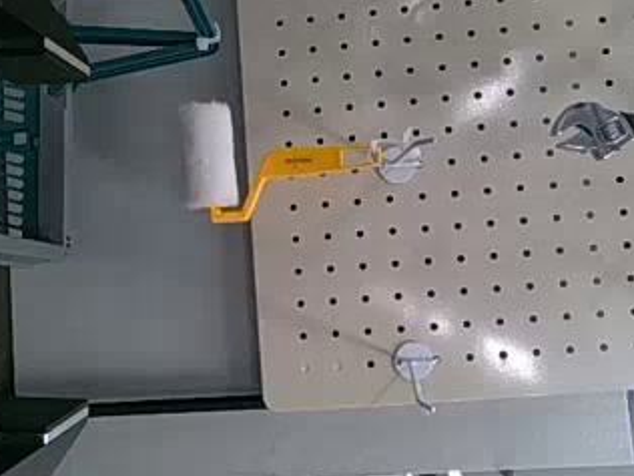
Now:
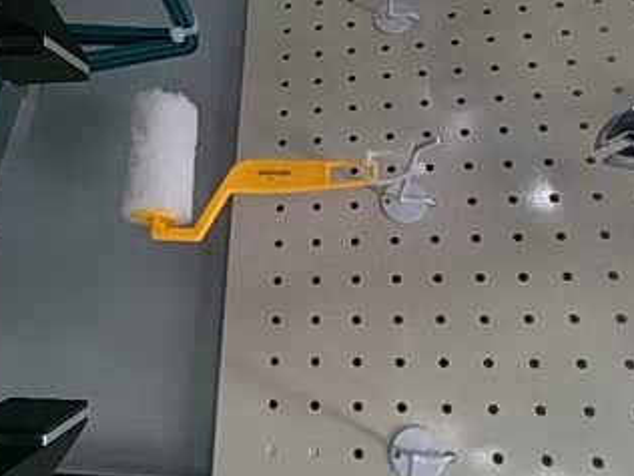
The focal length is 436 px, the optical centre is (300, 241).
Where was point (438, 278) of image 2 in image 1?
[425, 228]
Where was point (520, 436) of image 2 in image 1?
[485, 341]
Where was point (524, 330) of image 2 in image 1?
[490, 264]
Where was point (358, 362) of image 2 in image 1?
[366, 299]
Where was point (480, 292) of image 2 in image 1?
[458, 237]
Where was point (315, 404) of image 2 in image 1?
[336, 333]
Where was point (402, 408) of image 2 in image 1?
[401, 329]
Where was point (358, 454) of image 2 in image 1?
[370, 365]
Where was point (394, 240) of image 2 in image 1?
[389, 198]
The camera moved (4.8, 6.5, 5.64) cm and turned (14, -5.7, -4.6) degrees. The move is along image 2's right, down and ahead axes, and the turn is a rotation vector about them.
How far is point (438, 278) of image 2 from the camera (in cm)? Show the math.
Match in image 1: (425, 228)
Lens distortion: small
Without the rotation = (425, 228) rotated by (-14, 5.7, 4.6) degrees = (474, 350)
Disparity in y = 350 - 278 = 72 px
Pixels from centre = 350 - 241 = 109 px
Depth = (focal length · move down - pixels from centre · move ahead) / disparity = (436 · 6.5 - 109 · 5.64) / 72 = (2834 - 614.76) / 72 = 2219.24 / 72 = 30.8 cm
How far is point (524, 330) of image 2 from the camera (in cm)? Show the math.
Match in image 1: (490, 264)
Lens distortion: small
Without the rotation = (490, 264) rotated by (-14, 5.7, 4.6) degrees = (548, 398)
Disparity in y = 398 - 330 = 68 px
Pixels from centre = 398 - 241 = 157 px
Depth = (focal length · move down - pixels from centre · move ahead) / disparity = (436 · 6.5 - 157 · 5.64) / 68 = (2834 - 885.48) / 68 = 1948.52 / 68 = 28.7 cm
